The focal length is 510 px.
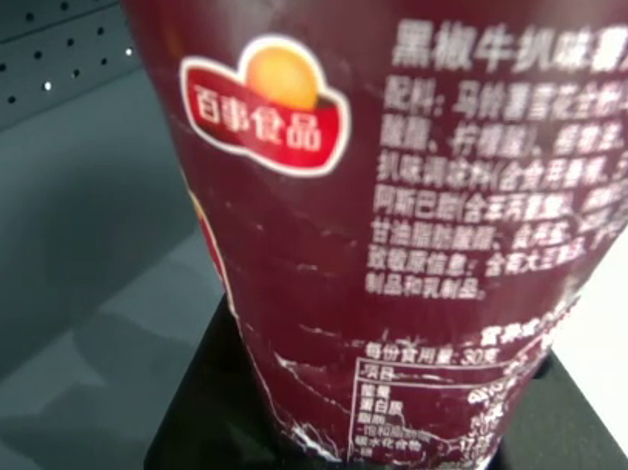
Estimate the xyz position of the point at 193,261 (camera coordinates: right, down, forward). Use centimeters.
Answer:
(-7.1, 1.6, 30.4)

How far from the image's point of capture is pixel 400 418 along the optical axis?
0.196 feet

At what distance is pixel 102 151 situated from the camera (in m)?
0.349

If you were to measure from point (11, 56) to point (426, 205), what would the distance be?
1.187ft

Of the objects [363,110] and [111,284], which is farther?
[111,284]

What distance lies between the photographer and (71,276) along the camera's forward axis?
280 mm

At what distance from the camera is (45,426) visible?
0.226m

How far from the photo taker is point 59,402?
23.5 centimetres

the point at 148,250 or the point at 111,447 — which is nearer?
the point at 111,447

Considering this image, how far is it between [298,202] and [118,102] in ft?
1.260

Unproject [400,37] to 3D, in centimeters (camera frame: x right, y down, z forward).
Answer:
(0.6, -1.3, 3.4)

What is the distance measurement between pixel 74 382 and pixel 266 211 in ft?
0.776

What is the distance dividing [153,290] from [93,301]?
3.1cm

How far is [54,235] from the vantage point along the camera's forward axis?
29.6 centimetres

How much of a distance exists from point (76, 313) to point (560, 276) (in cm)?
26.6

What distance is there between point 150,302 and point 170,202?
0.078 m

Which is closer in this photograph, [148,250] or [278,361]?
[278,361]

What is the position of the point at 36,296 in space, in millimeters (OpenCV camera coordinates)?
(-146, 33, 268)

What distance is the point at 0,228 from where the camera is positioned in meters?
0.292

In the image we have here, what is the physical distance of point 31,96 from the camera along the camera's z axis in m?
0.350

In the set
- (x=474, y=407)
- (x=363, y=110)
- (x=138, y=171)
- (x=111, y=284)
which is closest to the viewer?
(x=363, y=110)

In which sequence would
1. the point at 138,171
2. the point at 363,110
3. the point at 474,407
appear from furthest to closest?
the point at 138,171, the point at 474,407, the point at 363,110

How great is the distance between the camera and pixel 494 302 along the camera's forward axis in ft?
0.156
